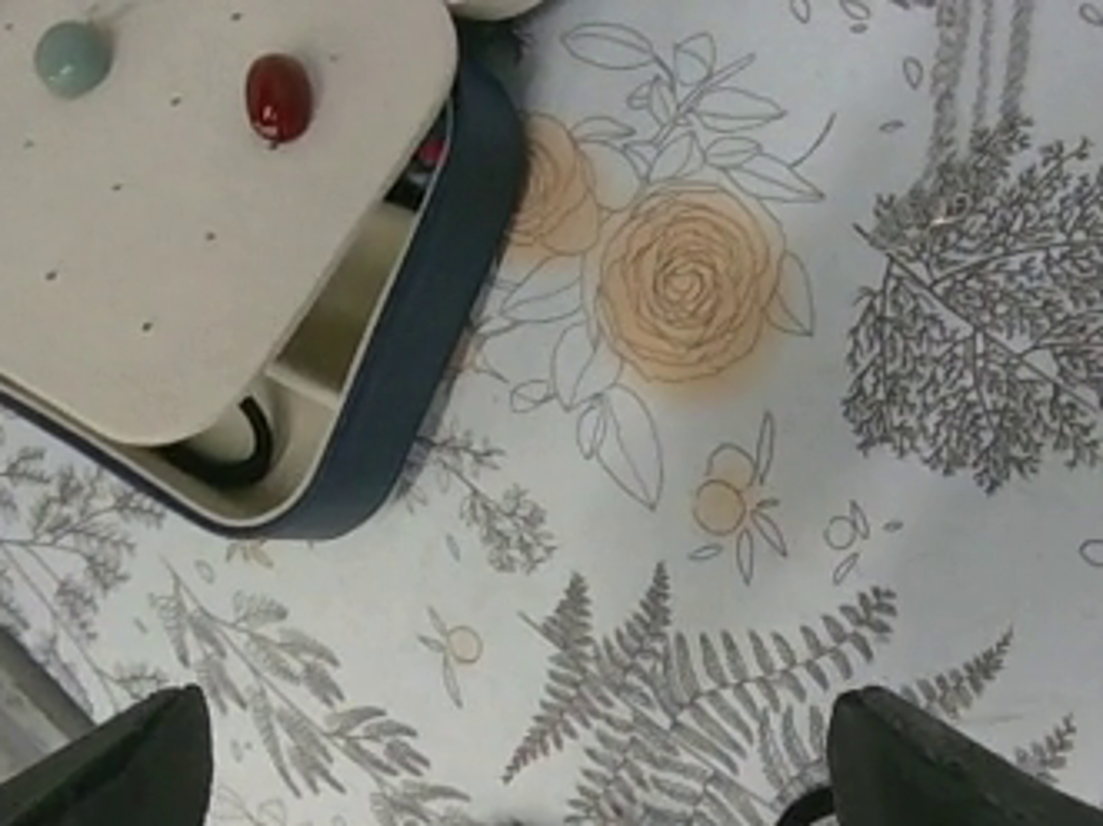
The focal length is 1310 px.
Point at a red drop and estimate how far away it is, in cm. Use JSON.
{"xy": [274, 91], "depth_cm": 23.3}
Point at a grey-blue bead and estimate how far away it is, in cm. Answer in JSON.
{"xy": [74, 54], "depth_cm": 25.1}
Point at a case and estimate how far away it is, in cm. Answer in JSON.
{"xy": [134, 271], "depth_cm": 23.8}
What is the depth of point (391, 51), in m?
0.237
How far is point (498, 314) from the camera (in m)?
0.274
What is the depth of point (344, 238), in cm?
22.8
